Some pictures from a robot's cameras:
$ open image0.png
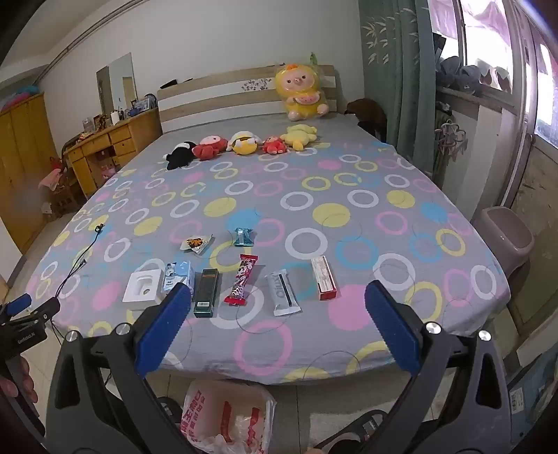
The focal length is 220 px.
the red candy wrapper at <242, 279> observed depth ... 421 millimeters
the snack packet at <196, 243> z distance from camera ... 530 millimeters
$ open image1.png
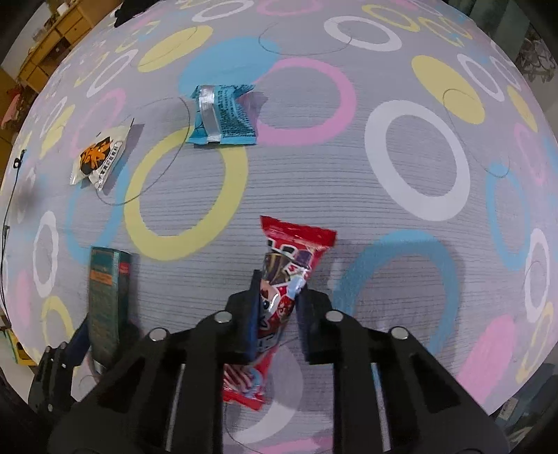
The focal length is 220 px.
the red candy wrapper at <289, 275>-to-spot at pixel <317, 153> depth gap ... 39 millimeters
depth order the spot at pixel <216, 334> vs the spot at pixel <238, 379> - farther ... the spot at pixel <238, 379>
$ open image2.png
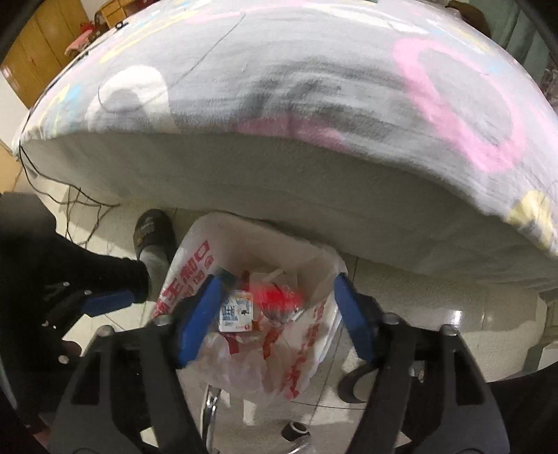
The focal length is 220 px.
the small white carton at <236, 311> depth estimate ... 381 millimeters
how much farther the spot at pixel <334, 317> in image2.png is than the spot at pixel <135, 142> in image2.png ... 117 millimeters
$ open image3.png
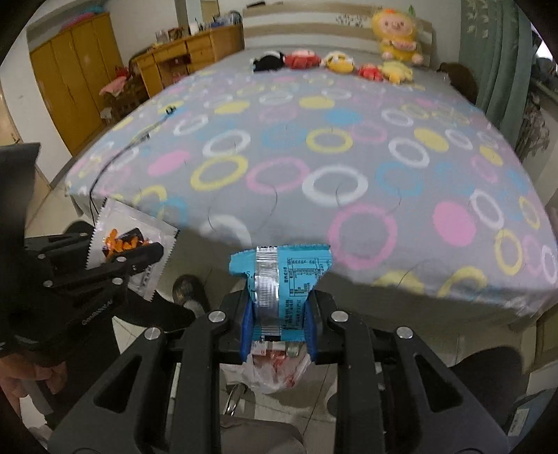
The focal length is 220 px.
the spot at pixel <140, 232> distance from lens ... 155 millimeters
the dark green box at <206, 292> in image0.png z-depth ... 406 millimeters
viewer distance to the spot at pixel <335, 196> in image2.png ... 135 millimeters
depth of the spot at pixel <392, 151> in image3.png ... 405 millimeters
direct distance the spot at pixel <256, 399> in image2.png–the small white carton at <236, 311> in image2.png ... 192 millimeters
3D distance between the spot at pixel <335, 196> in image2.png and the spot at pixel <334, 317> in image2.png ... 172 millimeters
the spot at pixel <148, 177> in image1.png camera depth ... 144 millimeters
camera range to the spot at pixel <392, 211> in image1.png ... 126 millimeters
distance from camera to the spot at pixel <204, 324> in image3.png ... 70 millimeters
